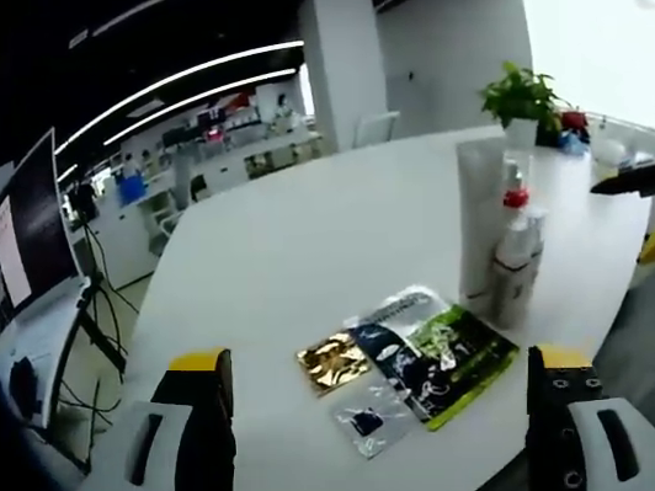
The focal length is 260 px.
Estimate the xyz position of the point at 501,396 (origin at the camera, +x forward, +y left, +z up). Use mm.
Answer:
(160, -143, -135)

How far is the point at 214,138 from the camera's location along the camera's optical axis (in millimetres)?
4169

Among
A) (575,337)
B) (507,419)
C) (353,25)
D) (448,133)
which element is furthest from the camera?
(353,25)

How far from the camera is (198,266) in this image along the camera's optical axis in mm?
513

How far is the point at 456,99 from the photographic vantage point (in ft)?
7.350

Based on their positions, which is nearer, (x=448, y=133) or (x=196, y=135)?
(x=448, y=133)

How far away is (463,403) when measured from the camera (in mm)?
171

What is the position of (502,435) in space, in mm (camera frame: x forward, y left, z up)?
(131, -130, -156)

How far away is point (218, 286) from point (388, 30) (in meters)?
3.658

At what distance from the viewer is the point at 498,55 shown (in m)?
1.551

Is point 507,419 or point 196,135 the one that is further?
point 196,135

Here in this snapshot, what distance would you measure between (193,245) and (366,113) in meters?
2.609

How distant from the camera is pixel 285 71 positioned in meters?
4.500

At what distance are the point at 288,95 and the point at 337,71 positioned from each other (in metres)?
2.981

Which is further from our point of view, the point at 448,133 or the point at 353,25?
the point at 353,25

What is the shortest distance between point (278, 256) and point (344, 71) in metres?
2.618

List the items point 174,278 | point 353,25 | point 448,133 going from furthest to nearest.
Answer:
1. point 353,25
2. point 448,133
3. point 174,278

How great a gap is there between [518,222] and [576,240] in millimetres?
267

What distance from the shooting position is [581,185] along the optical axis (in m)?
0.431

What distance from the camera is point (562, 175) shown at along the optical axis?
0.505 m

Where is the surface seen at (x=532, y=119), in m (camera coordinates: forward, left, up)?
(0.683, -0.762, 0.491)

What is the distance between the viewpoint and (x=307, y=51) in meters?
2.397

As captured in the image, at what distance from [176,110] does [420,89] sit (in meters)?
4.596
